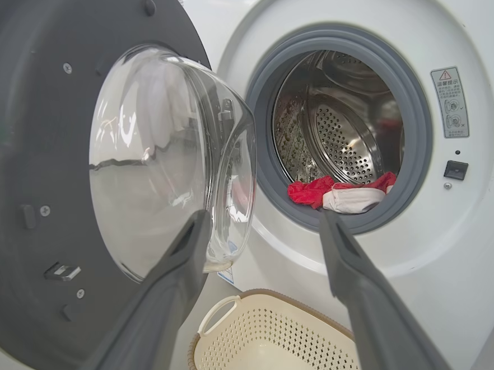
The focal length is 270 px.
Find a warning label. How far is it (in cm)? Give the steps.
Location: (446, 78)
Edge pixels: (444, 69), (459, 137)
Size in the image = √((459 - 444)² + (137 - 69)²) = 70 px
Real size ≈ 8.1 cm
Distance from the camera = focal length × real size / size in the image = 270 × 8.1 / 70 = 31.2 cm
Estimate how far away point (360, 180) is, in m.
0.791
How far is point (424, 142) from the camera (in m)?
0.339
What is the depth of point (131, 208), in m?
0.237
